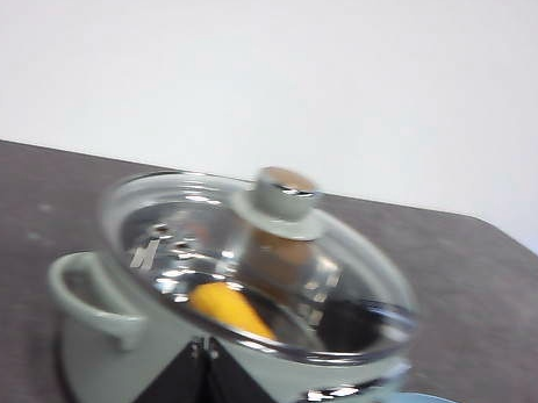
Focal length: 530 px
If the steamer is dragged toward the yellow corn, which side of the steamer leads, right or left?
right
Suppose the planner flips the frame vertically. Which side, left or right, holds the steamer?
left
